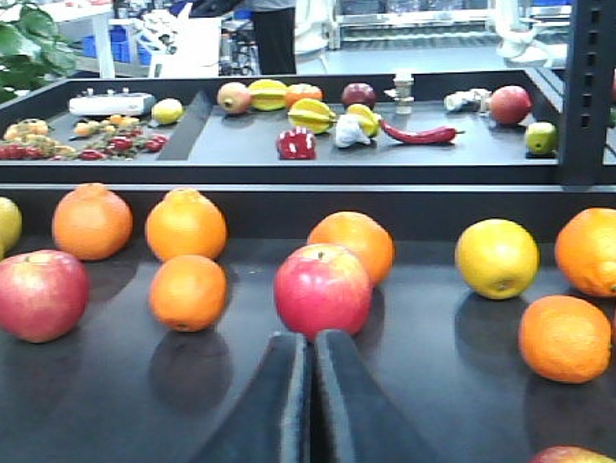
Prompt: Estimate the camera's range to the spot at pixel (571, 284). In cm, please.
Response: Looks like 74.5cm.

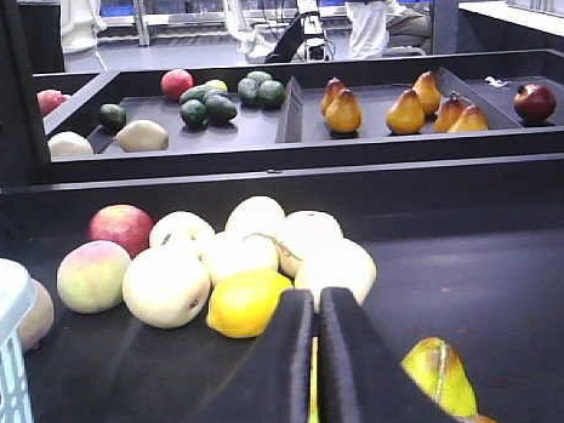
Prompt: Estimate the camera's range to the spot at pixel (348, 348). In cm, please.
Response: Looks like 9.1cm.

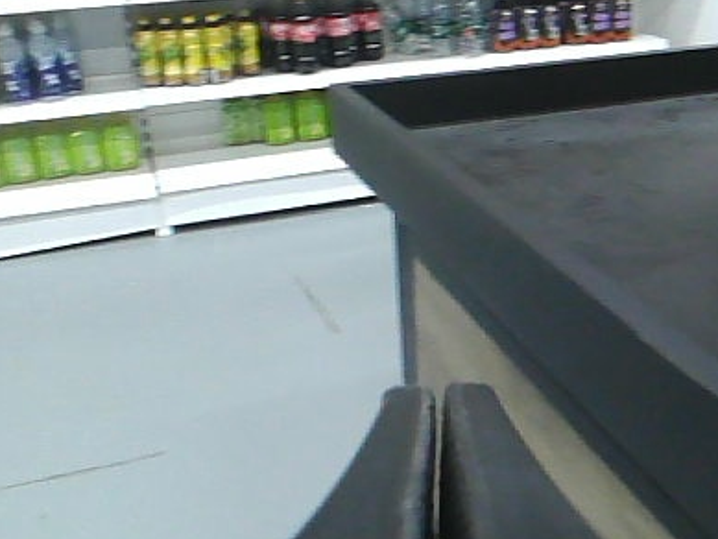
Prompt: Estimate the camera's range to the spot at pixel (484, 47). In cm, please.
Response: Looks like 304.4cm.

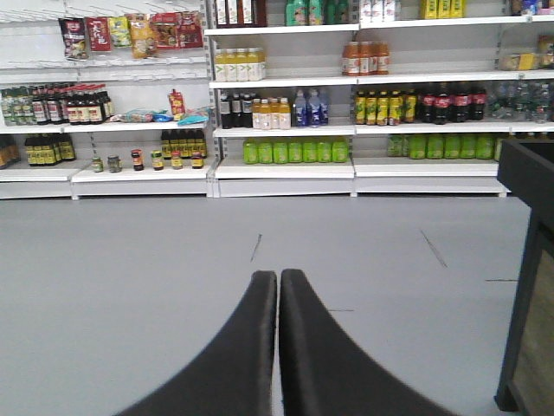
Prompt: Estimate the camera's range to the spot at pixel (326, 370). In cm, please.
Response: Looks like 7.1cm.

